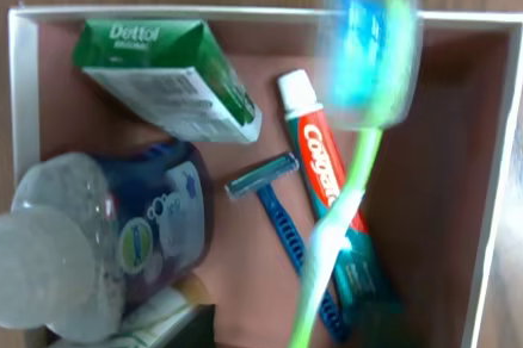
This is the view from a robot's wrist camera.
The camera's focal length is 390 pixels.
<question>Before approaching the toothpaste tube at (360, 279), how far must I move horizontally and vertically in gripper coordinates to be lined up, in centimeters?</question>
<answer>4.6 cm to the right; 7.0 cm down</answer>
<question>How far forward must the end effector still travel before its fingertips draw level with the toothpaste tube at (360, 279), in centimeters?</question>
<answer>10.1 cm</answer>
